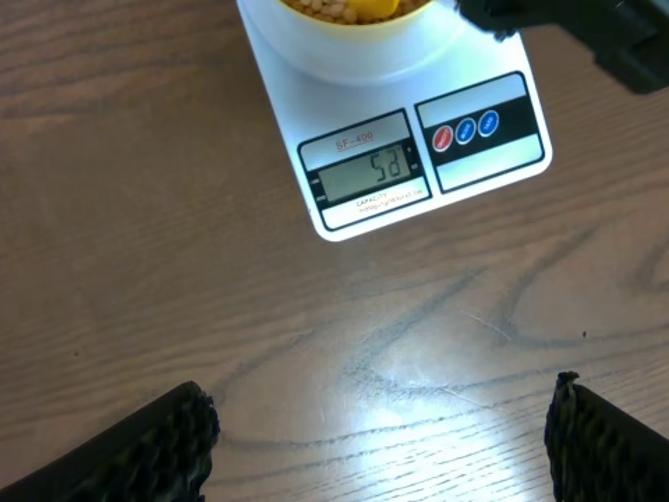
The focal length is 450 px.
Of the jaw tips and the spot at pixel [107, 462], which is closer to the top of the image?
The jaw tips are nearer the top of the image than the spot at pixel [107, 462].
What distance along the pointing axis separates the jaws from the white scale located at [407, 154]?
19.7 centimetres more.
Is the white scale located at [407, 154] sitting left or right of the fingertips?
Right, no doubt.
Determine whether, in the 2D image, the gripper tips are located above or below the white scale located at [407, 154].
In the 2D image, the gripper tips are below the white scale located at [407, 154].
